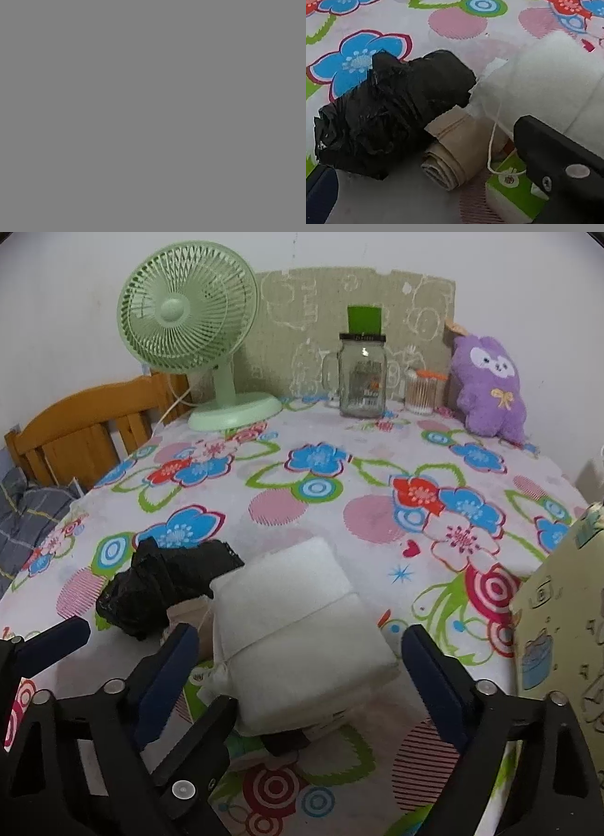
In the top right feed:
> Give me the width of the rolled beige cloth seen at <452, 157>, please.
approx. 29 millimeters
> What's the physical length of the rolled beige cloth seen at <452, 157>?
approx. 45 millimeters
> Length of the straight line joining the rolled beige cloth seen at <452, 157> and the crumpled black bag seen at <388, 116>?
approx. 38 millimeters
